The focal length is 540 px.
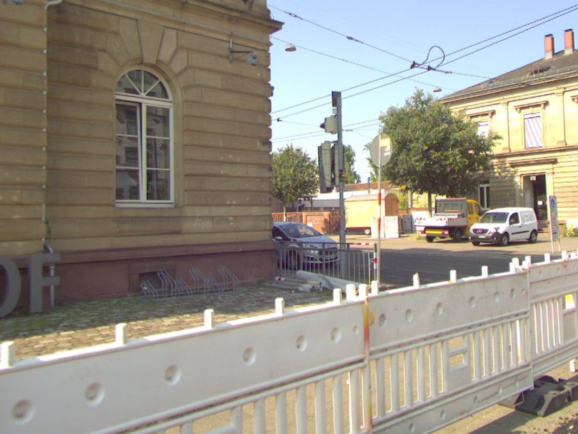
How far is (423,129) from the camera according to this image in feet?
103

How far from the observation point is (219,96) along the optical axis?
11.6 meters

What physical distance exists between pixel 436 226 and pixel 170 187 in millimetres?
22199

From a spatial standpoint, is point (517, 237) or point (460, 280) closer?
point (460, 280)

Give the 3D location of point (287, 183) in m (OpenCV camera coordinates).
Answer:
(-0.09, -2.41, 40.05)

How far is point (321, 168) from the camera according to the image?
46.3 feet

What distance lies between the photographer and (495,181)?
126 feet

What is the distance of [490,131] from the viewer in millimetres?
33981

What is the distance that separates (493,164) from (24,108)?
29.9m

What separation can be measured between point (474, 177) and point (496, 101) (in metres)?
5.88

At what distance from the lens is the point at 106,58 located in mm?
9961

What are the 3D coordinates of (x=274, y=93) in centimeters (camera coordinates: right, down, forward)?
(-38, -309, 1386)

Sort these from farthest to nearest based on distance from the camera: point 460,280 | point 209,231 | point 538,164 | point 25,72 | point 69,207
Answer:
point 538,164 → point 460,280 → point 209,231 → point 69,207 → point 25,72

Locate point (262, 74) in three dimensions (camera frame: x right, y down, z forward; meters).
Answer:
(-0.61, -3.20, 12.39)

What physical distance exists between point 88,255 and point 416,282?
7178 millimetres

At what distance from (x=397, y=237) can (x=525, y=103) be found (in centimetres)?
1217

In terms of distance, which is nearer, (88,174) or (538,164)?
(88,174)

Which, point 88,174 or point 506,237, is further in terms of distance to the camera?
point 506,237

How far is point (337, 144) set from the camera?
14058 mm

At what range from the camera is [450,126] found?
32.3 m

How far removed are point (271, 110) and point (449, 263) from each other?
7896 mm

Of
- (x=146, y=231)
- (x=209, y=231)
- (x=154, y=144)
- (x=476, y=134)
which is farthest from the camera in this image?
(x=476, y=134)

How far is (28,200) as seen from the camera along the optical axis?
8.60m
